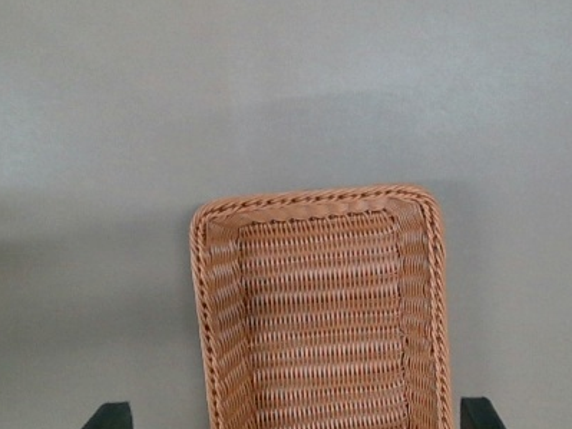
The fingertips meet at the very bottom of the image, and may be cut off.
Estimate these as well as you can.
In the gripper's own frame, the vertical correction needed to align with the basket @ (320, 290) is 3.1in down.
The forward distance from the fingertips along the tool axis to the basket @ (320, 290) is 16.8in.
